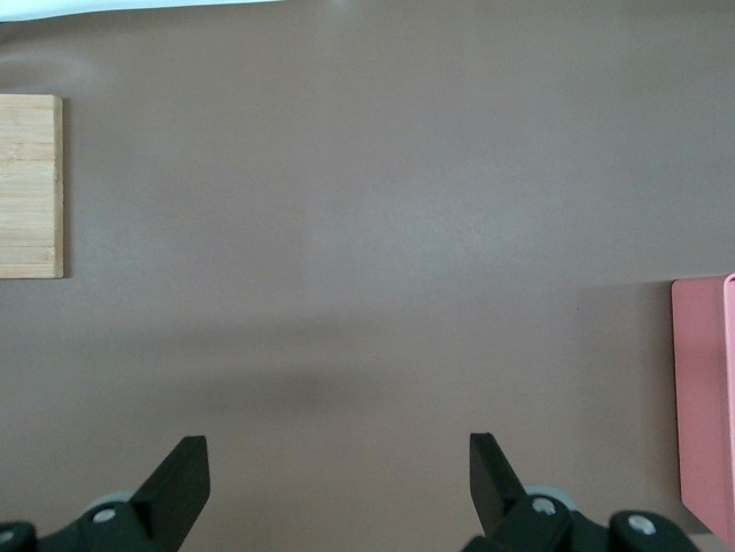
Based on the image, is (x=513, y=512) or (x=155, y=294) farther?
(x=155, y=294)

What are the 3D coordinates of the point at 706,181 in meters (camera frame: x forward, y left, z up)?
(0.579, -0.443, 0.127)

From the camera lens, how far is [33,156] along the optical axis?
1.901ft

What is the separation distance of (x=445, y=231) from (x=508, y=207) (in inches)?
3.50

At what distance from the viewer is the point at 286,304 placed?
590 mm

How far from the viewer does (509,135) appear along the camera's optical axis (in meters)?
0.583

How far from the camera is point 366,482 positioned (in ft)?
1.933

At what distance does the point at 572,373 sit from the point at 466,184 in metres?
0.285

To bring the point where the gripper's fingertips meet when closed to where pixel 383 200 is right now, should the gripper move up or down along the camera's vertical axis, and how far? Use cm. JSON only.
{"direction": "up", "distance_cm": 16.1}

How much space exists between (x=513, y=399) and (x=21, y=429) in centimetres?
66.4

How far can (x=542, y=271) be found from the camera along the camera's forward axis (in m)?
0.584

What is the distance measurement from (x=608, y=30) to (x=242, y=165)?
0.513m

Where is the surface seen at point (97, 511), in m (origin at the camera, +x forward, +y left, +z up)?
(0.105, 0.065, -0.055)

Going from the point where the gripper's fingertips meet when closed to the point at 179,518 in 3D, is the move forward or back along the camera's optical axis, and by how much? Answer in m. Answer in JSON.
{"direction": "back", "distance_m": 0.035}

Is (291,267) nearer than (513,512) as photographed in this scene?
No

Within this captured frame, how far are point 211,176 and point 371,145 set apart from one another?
0.216m

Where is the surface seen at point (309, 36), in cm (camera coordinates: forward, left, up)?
(58.7, 8.1, 32.1)

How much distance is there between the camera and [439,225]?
0.586 meters

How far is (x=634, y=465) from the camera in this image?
0.584m

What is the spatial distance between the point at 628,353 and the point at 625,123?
30.3 centimetres

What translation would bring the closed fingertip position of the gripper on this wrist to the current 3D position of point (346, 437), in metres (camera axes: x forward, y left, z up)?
(0.426, 0.021, -0.152)

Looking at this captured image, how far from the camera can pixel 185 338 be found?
592 mm

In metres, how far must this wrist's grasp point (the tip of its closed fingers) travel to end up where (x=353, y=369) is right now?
0.430

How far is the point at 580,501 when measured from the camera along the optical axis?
23.04 inches
